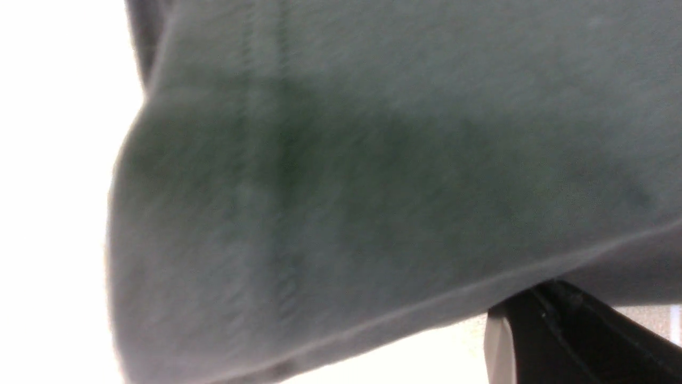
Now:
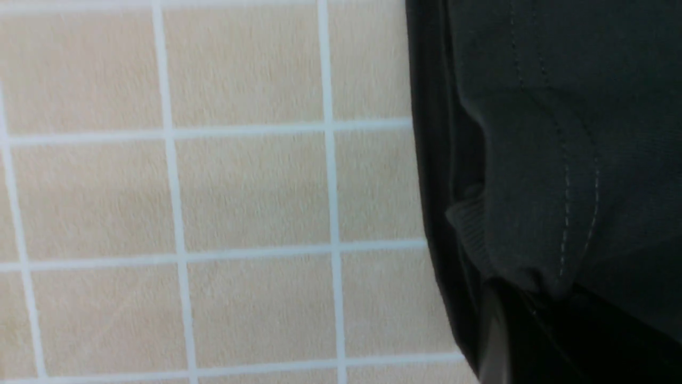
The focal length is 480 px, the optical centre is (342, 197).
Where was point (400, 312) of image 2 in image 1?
out of view
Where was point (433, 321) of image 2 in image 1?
out of view
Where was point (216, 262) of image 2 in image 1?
out of view
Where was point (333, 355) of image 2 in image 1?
out of view
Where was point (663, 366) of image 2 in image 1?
on the gripper
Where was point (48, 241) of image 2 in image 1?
out of view
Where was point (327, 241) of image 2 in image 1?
out of view
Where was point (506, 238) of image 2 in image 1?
moved
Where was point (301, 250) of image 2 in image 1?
out of view
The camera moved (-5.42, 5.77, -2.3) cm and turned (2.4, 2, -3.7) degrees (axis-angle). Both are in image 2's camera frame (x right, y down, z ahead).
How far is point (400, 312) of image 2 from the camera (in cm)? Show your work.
Same point in image 1: out of view, so can't triangulate
Depth by eye: about 15.4 cm
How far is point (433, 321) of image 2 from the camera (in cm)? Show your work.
Same point in image 1: out of view, so can't triangulate
Depth by eye: about 15.5 cm
